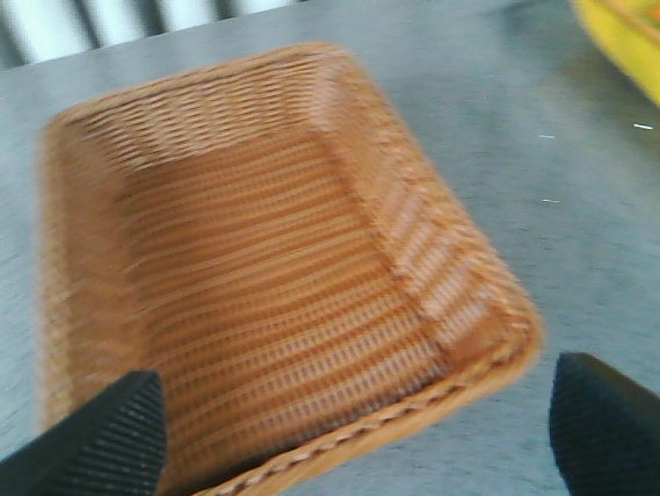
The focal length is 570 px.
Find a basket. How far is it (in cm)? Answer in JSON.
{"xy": [256, 241], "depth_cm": 40.9}
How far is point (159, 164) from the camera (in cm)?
46.6
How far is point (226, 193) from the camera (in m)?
0.441
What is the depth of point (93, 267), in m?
0.361
